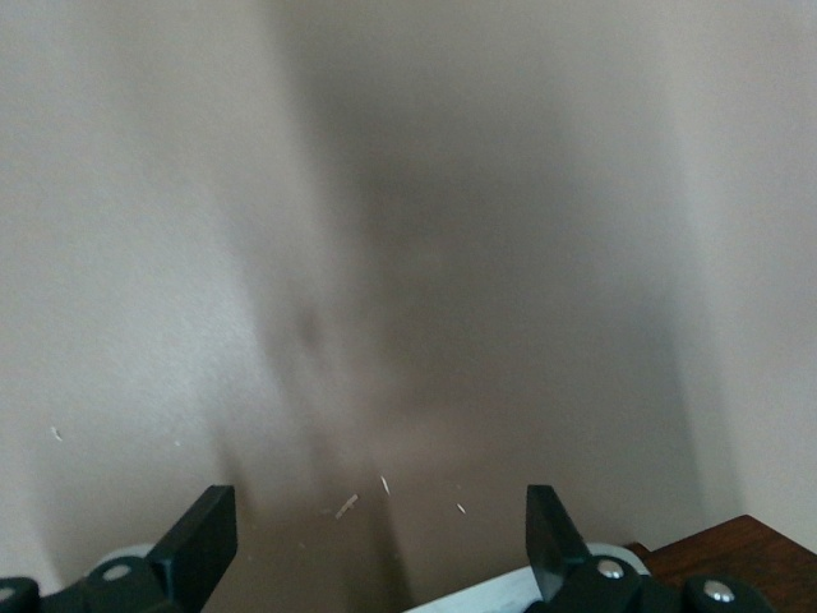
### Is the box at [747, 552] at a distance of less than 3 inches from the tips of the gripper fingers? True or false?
false

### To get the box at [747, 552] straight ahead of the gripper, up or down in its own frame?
down

